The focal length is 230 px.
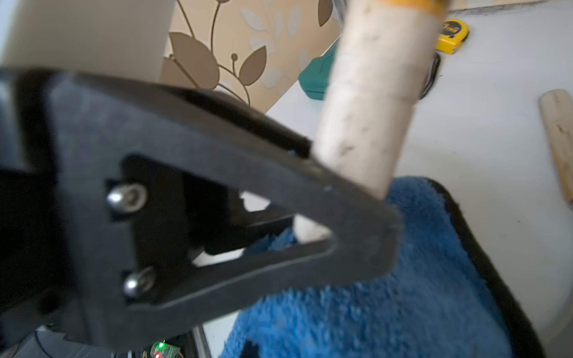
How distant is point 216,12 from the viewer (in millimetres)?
520

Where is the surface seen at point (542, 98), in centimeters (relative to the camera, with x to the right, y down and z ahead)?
(30.2, -8.9, 25.9)

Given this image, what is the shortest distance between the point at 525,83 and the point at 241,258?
416 mm

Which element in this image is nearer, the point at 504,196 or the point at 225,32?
the point at 504,196

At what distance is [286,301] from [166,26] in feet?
0.357

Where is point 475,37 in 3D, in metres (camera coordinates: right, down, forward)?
(0.321, -0.224, 0.374)

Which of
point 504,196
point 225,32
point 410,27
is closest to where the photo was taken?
point 410,27

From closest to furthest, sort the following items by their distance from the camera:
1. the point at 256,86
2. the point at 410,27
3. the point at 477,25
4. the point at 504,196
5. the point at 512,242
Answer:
the point at 410,27, the point at 512,242, the point at 504,196, the point at 477,25, the point at 256,86

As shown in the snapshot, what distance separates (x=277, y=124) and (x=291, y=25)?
2.135 ft

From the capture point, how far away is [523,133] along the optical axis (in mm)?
257

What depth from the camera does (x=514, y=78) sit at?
299 mm

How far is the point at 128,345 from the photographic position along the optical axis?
0.067 metres

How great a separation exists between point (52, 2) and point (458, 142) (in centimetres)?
36.7

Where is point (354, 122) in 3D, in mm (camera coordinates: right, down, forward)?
(16, -13, 54)

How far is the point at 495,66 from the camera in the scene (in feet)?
1.061

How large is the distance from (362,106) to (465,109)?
0.356m

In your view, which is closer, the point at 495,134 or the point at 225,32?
the point at 495,134

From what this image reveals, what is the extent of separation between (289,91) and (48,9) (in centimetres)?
56.8

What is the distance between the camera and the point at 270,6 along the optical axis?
1.879 feet

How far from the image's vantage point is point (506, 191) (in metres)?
0.235

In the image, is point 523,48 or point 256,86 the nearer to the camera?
point 523,48

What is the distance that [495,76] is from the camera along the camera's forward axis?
0.314 m

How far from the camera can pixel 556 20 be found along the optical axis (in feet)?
1.031
